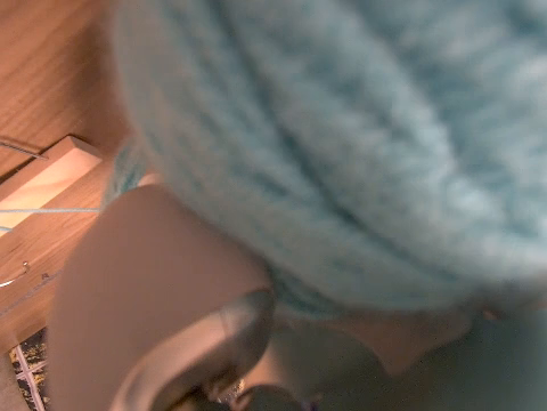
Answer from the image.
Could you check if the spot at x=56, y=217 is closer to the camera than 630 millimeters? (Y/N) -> Y
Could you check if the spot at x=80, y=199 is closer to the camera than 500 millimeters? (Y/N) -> Y
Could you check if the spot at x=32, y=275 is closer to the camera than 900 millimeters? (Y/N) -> Y
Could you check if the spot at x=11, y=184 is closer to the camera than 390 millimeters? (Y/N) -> Y
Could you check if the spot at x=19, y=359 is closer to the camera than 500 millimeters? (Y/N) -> N
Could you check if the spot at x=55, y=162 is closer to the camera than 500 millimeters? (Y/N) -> Y
